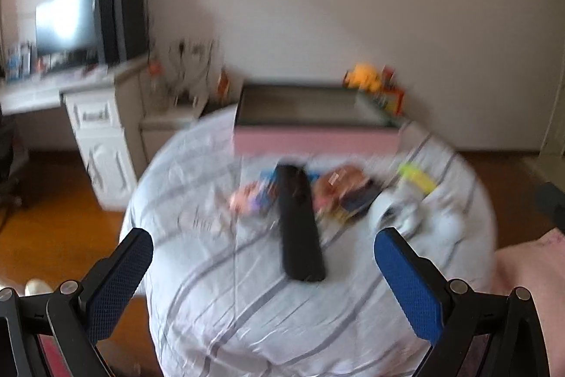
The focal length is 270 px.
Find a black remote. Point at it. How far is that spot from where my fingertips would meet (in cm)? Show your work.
Where the fingertips would meet: at (260, 222), depth ≈ 13.1 cm
Black remote: at (302, 257), depth ≈ 21.8 cm
Ahead = object depth − fingertip depth = 21.8 − 13.1 = 8.7 cm
Right of the fingertips ≈ 3.7 cm
Down from the fingertips ≈ 5.7 cm
Distance = √(ahead² + right² + down²) = √(8.7² + 3.7² + 5.7²) = 11.0 cm
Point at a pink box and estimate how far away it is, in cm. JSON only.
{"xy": [285, 108], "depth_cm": 59.1}
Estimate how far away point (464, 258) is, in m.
0.220
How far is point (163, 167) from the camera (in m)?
0.388
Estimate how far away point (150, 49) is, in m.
1.372
